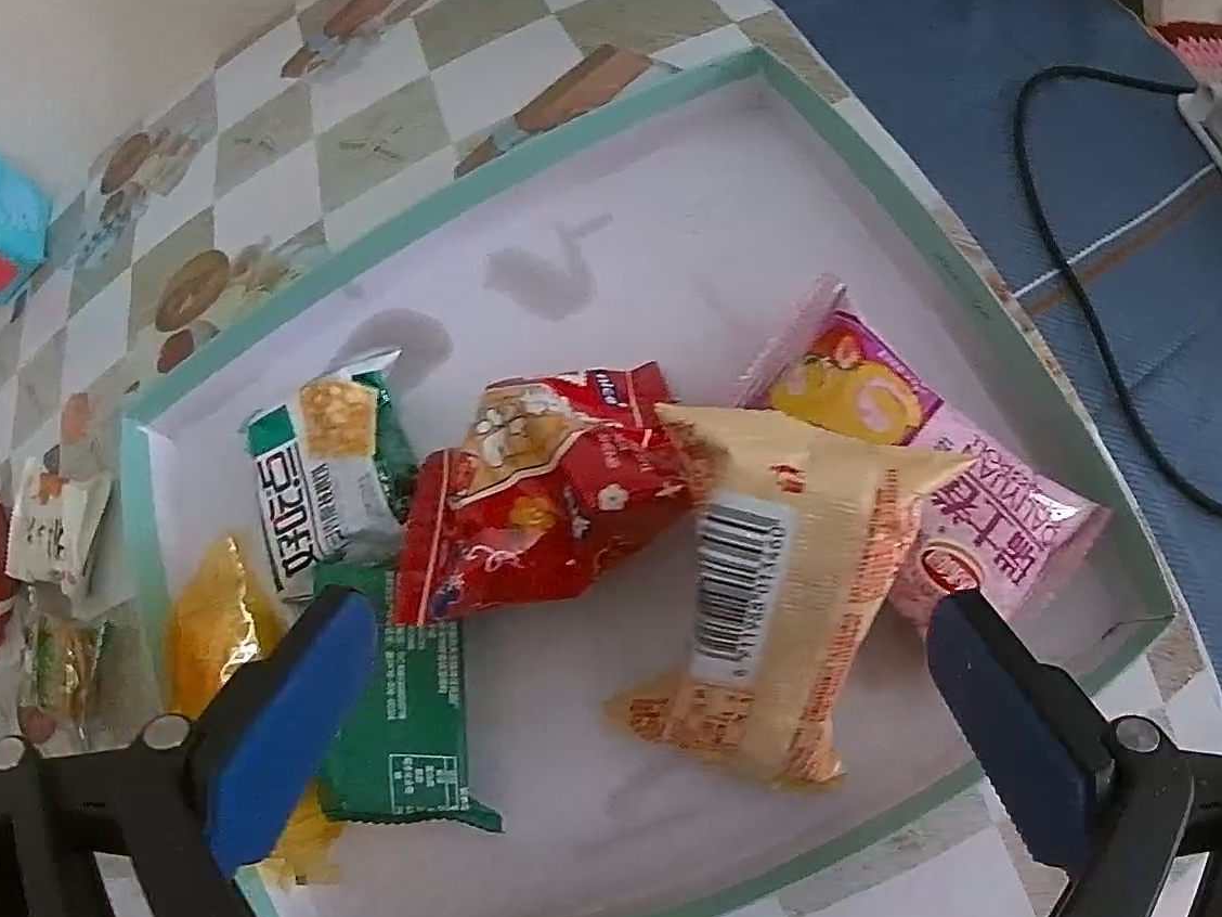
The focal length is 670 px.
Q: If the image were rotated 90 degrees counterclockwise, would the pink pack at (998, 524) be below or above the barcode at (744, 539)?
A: above
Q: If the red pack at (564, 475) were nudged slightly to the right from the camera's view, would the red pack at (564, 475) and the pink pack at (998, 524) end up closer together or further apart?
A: closer together
